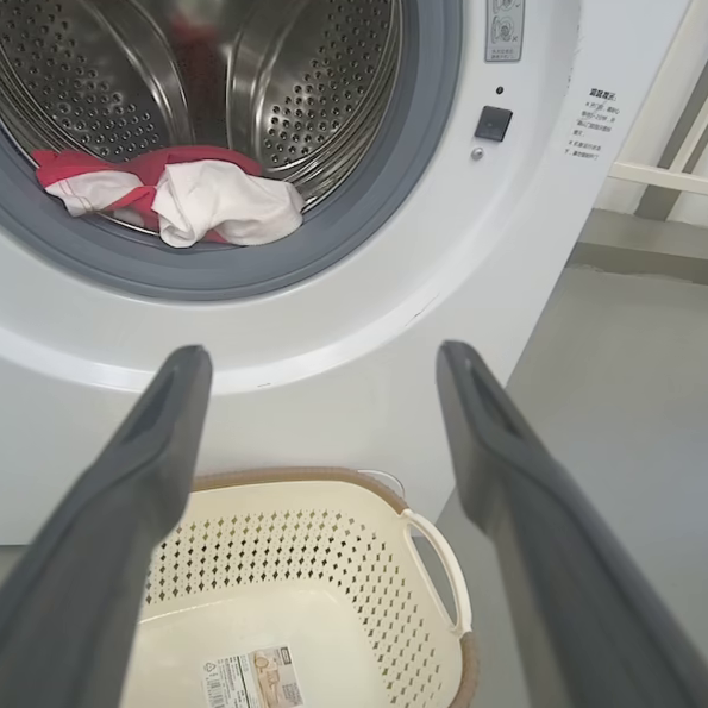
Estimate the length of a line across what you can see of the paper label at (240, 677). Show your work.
True size ≈ 8.1 cm
Edges: (205, 677), (295, 677)
Size in pixels = 295 − 205 = 90 px
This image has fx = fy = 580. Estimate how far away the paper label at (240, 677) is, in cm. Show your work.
Distance = focal length × true size ÷ size in pixels = 580 × 8.1 ÷ 90 = 52.2 cm
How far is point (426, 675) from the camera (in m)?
0.473
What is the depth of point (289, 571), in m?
0.588
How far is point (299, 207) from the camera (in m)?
0.468
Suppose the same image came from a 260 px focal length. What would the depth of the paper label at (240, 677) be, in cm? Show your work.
Distance = focal length × true size ÷ size in pixels = 260 × 8.1 ÷ 90 = 23.4 cm
